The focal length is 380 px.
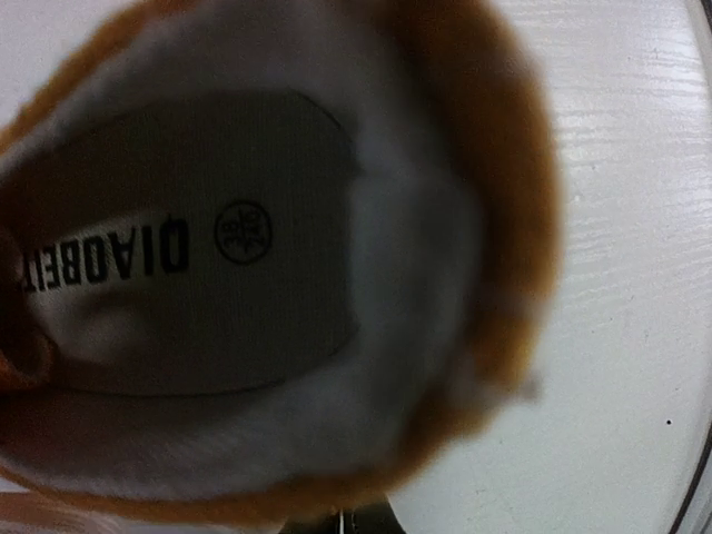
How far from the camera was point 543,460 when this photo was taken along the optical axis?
96mm

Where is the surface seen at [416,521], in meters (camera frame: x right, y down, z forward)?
(0.022, 0.083, 0.099)

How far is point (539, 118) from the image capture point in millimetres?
79

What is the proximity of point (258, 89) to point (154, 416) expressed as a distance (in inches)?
3.28

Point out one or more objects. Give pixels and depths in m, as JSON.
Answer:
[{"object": "shoe", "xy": [490, 167], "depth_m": 0.082}]

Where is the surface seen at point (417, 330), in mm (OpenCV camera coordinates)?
(17, 16, 86)

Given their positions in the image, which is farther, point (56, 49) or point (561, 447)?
point (561, 447)

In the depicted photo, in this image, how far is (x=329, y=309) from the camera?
0.083 metres

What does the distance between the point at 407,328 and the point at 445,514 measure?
69mm

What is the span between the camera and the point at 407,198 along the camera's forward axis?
8.1cm

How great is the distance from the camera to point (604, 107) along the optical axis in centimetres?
7.9

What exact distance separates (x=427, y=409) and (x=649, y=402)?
0.083m

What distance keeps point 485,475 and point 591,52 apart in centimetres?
12.4

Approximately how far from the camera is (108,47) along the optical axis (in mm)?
75

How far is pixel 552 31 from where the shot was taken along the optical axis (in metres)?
0.075

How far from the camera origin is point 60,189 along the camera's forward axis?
7.4 centimetres
